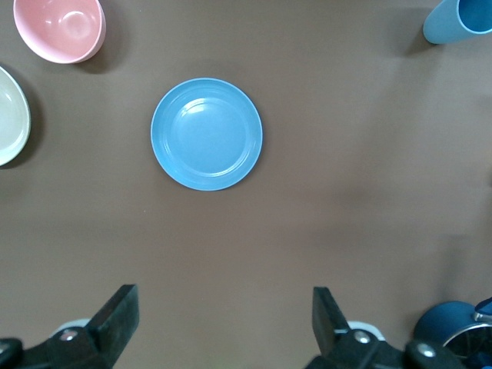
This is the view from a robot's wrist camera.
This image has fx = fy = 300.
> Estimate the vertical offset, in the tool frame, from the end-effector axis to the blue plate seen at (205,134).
4.3in up
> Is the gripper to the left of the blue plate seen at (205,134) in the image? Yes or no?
no
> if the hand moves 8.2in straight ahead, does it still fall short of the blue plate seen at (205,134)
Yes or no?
yes
